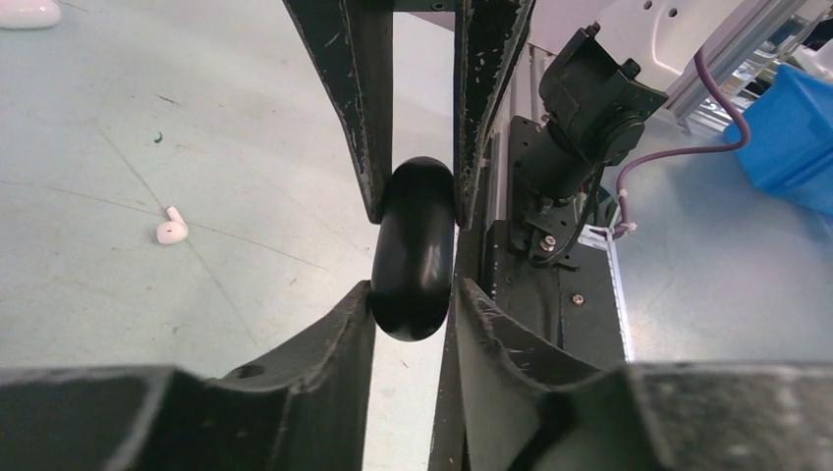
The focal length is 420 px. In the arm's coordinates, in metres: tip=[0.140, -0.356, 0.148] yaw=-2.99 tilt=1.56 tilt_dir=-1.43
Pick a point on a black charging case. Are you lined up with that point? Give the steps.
Black charging case: pixel (415, 249)
Going straight down, the gripper lands at: (412, 286)
Error right in the image ≈ -0.008 m
Error up in the image ≈ -0.003 m
Image right, in the arm's axes = (cos(yaw), sin(yaw)) = (cos(-2.99), sin(-2.99)) = (-0.989, -0.151)
Image up, in the arm's axes = (-sin(yaw), cos(yaw)) = (0.151, -0.989)
Move = error right · image right + error up · image up = -0.008 · (-0.989, -0.151) + (-0.003) · (0.151, -0.989) = (0.007, 0.004) m
Target = tip + move = (0.140, -0.356) + (0.007, 0.004) = (0.147, -0.352) m
Length of the move = √(0.007² + 0.004²) = 0.008 m
Lined up (within 0.02 m)? 0.008 < 0.02, so yes
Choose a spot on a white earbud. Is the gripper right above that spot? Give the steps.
White earbud: pixel (171, 230)
Going straight down, the gripper lands at: (412, 286)
Error right in the image ≈ -0.127 m
Error up in the image ≈ 0.099 m
Image right, in the arm's axes = (cos(yaw), sin(yaw)) = (cos(-2.99), sin(-2.99)) = (-0.989, -0.151)
Image up, in the arm's axes = (-sin(yaw), cos(yaw)) = (0.151, -0.989)
Move = error right · image right + error up · image up = -0.127 · (-0.989, -0.151) + 0.099 · (0.151, -0.989) = (0.141, -0.079) m
Target = tip + move = (0.140, -0.356) + (0.141, -0.079) = (0.281, -0.435) m
Length of the move = √(0.141² + (-0.079)²) = 0.162 m
Lined up (within 0.02 m)? 0.162 ≥ 0.02, so no
